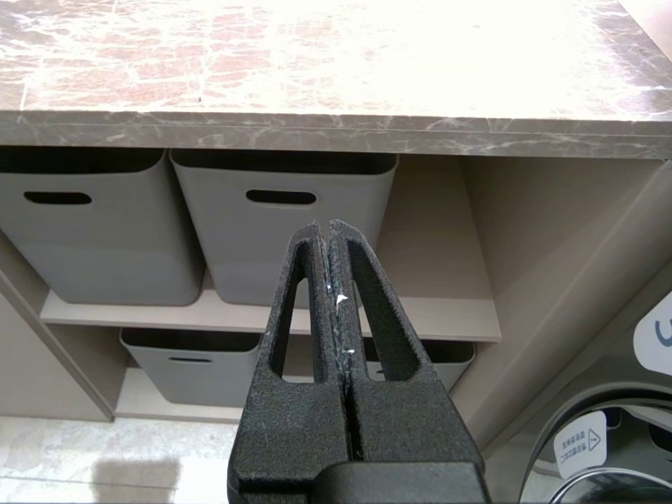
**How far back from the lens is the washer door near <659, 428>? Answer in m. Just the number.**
0.432

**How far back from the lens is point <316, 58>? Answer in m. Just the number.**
0.424

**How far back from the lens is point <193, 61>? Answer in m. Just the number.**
0.410

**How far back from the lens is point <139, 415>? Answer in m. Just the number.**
1.043

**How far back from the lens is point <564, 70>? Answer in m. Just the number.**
0.428

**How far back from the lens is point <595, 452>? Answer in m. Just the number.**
0.493

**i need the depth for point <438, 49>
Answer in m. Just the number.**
0.443

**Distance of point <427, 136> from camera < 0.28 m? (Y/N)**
N.

